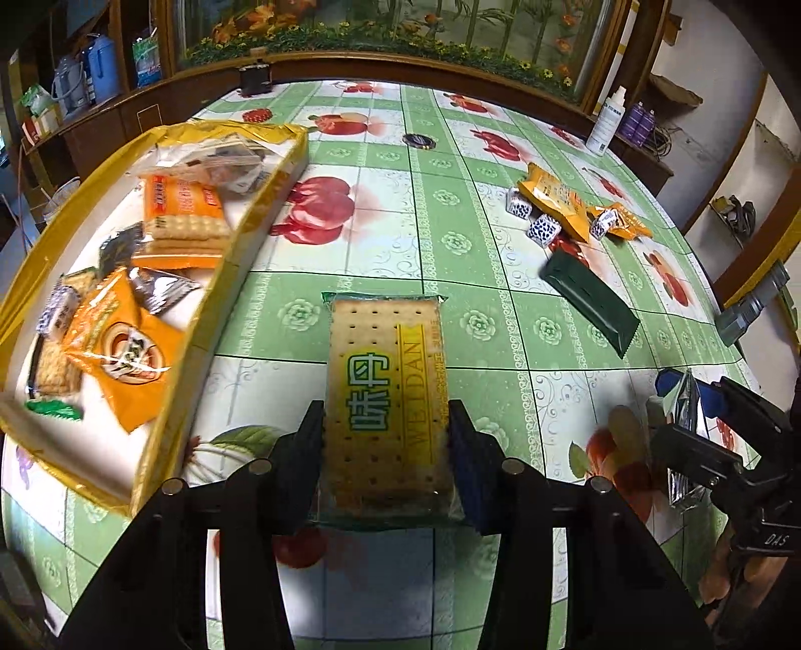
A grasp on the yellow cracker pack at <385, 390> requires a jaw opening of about 4.5 cm.
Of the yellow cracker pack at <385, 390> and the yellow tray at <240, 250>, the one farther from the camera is the yellow tray.
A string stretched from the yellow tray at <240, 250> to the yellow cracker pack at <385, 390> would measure 10.7 cm.
